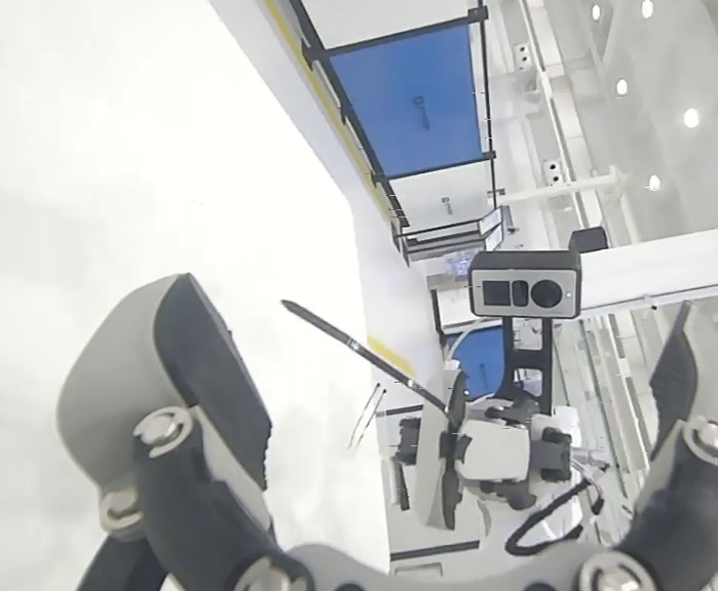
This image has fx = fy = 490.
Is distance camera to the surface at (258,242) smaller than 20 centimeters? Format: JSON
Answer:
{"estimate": false}
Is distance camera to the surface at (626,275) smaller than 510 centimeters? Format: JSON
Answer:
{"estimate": true}
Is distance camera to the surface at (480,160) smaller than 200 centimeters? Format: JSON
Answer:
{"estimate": false}
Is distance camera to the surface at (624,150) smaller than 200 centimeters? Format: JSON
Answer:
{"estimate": false}
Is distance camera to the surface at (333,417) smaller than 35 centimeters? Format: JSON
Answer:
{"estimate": false}
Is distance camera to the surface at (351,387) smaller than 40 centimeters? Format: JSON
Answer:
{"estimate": false}
